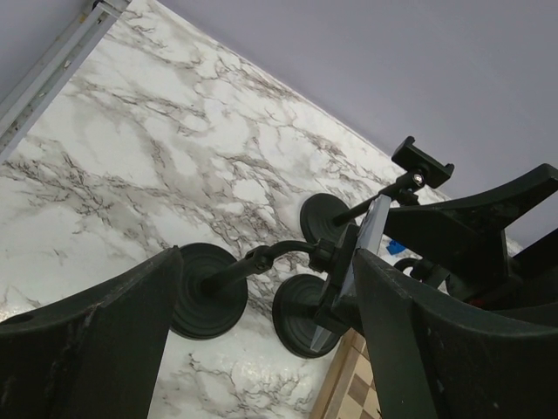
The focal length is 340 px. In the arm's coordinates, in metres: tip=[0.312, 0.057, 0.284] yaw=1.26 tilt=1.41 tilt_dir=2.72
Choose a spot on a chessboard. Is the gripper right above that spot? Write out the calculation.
Chessboard: at (347, 396)
Going straight down, the gripper lands at: (130, 337)
Gap right in the image ≈ 0.269 m
Gap up in the image ≈ -0.054 m
Image right, in the arm's axes = (cos(yaw), sin(yaw)) = (cos(1.26), sin(1.26)) = (0.306, 0.952)
Image up, in the arm's axes = (-sin(yaw), cos(yaw)) = (-0.952, 0.306)
Move = gap right × image right + gap up × image up = 0.269 × (0.306, 0.952) + (-0.054) × (-0.952, 0.306) = (0.134, 0.240) m
Goal = tip + move = (0.312, 0.057) + (0.134, 0.240) = (0.446, 0.297) m
Length of the move = √(0.134² + 0.240²) = 0.275 m
Lined up (within 0.02 m)? 0.275 ≥ 0.02, so no
